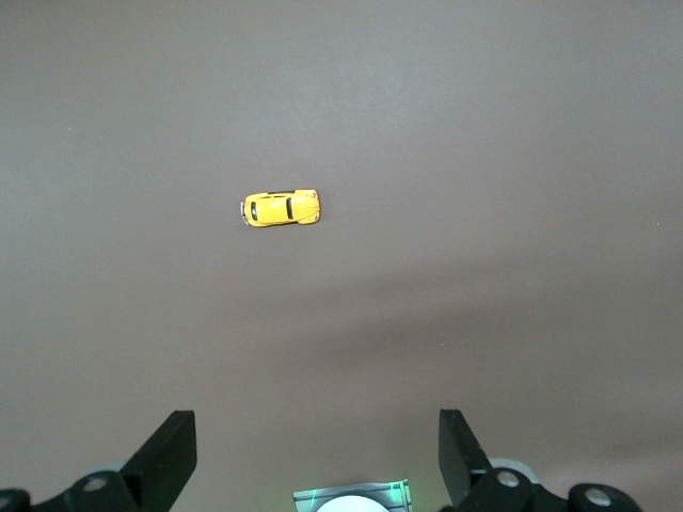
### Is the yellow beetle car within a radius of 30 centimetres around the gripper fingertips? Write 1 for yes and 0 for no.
0

